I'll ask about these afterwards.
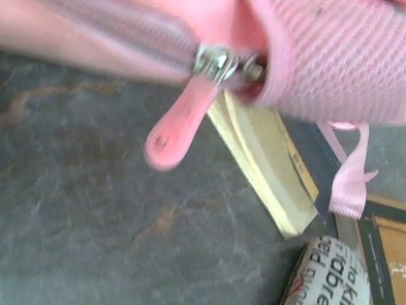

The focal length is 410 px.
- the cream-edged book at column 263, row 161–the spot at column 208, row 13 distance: 21.4 centimetres
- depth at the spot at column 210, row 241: 28.0 centimetres
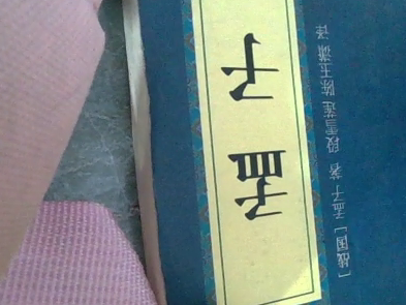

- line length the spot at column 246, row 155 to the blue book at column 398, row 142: 5.4 centimetres
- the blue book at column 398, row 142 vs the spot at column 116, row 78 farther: the blue book at column 398, row 142
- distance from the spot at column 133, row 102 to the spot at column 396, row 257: 8.6 centimetres
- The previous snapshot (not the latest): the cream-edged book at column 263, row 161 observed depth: 33.3 centimetres
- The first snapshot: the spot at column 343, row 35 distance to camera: 13.5 centimetres
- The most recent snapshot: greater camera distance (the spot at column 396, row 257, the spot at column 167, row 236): the spot at column 396, row 257
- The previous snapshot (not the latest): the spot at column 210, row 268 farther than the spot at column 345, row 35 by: 13.4 centimetres
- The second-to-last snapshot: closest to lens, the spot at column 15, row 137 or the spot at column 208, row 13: the spot at column 208, row 13
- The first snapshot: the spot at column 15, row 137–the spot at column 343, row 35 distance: 17.8 centimetres
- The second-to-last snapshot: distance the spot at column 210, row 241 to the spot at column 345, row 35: 18.0 centimetres
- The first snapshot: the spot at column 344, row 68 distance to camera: 13.3 centimetres
